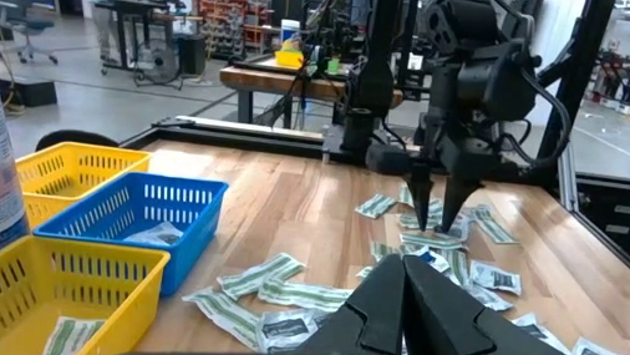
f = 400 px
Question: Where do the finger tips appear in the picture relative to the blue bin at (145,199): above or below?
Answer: In the picture, the finger tips are below the blue bin at (145,199).

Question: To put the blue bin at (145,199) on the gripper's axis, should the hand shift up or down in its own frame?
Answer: In the tool frame, pointing straight at the blue bin at (145,199) requires the gripper to move down.

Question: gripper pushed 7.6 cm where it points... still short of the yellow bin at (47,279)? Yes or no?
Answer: yes

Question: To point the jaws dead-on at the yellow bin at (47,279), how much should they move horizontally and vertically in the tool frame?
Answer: In the gripper frame, pointing the fingers straight at the yellow bin at (47,279) calls for a shift of 26.2 cm left and 10.4 cm down.

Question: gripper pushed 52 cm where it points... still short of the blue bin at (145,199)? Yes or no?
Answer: no

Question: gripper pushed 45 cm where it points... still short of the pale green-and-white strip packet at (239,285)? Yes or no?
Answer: no

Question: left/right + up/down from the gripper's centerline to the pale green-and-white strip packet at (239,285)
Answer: In the wrist camera view, aligning the jaws with the pale green-and-white strip packet at (239,285) takes a move of 12.9 cm left and 14.0 cm down.

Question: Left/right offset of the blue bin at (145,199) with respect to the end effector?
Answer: The sideways correction needed to align the end effector with the blue bin at (145,199) is 25.9 cm left.

